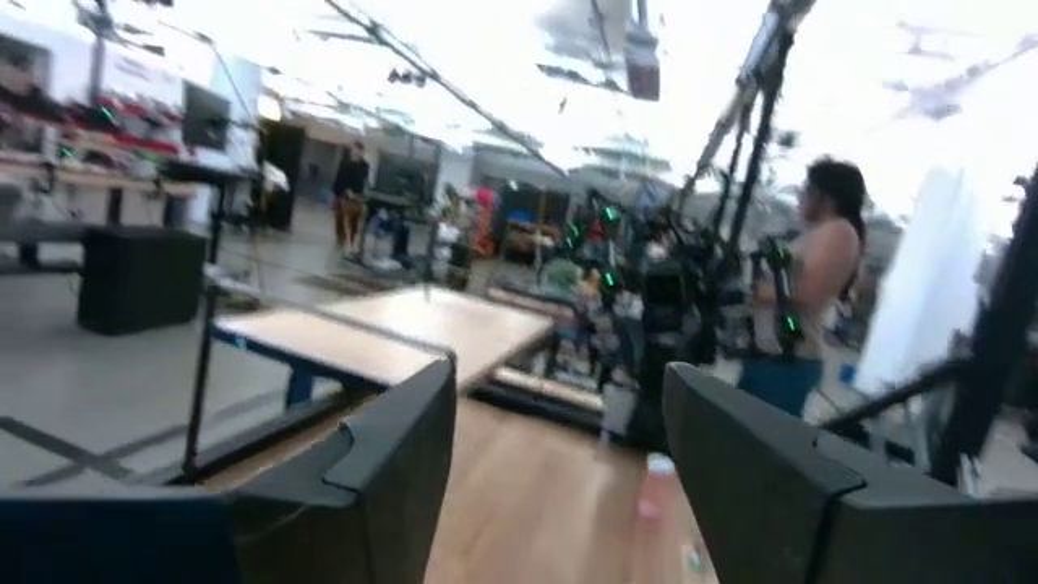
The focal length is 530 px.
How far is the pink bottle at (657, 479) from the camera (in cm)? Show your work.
Real size ≈ 7.0 cm
Opposite edges: (649, 518), (663, 455)
Size in the image = √((663 − 649)² + (518 − 455)²) = 65 px
Depth = focal length × real size ÷ size in the image = 530 × 7.0 ÷ 65 = 57.1 cm
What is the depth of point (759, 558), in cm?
7.3
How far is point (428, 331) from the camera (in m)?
0.522
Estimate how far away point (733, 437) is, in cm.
7.9
